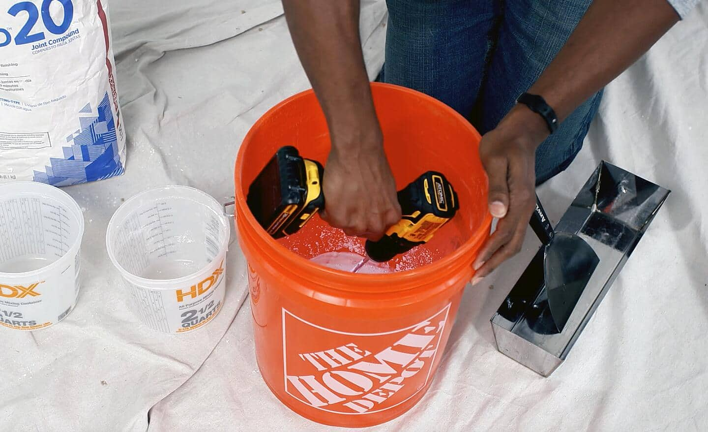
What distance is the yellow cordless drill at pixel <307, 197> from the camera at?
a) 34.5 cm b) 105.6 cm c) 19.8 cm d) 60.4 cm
b
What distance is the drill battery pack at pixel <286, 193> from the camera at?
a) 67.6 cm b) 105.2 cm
b
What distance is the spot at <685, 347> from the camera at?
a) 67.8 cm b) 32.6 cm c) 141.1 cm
c
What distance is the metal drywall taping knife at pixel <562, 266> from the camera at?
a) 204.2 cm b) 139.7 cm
b
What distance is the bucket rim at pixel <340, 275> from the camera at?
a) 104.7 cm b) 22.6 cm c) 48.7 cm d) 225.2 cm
a
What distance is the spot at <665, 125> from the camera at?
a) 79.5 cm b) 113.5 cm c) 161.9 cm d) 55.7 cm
c
